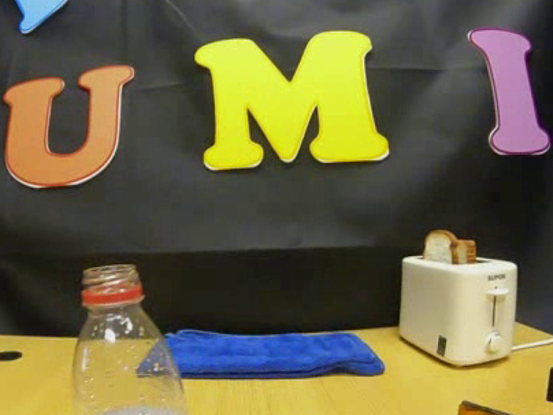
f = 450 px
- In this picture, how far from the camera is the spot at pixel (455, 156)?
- 75.0 centimeters
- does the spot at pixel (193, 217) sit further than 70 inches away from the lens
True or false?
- false
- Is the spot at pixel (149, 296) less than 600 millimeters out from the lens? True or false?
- false
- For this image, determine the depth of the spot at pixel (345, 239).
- 74.0 centimeters
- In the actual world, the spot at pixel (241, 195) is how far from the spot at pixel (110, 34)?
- 50.0 centimeters
